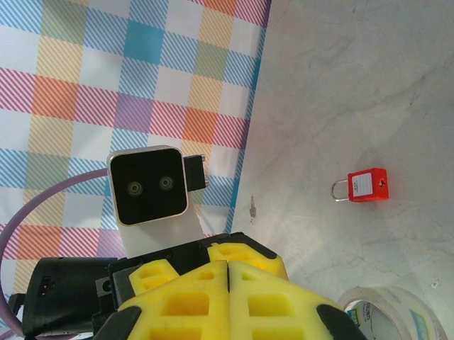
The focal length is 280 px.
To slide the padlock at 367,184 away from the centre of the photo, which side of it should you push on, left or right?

left

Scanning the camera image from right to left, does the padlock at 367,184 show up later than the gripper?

no

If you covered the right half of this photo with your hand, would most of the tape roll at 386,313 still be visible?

no

